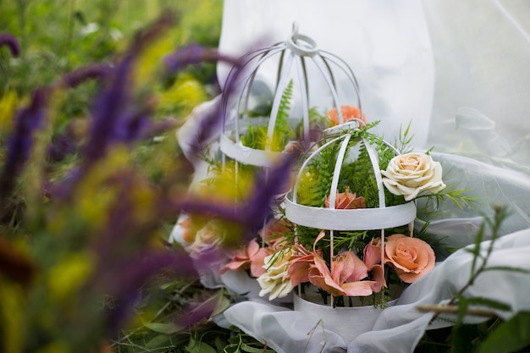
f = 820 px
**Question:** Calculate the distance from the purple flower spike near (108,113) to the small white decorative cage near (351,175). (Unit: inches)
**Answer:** 19.4

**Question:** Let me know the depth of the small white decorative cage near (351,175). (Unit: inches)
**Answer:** 42.1

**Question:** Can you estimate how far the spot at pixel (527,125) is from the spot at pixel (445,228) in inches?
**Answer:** 7.8

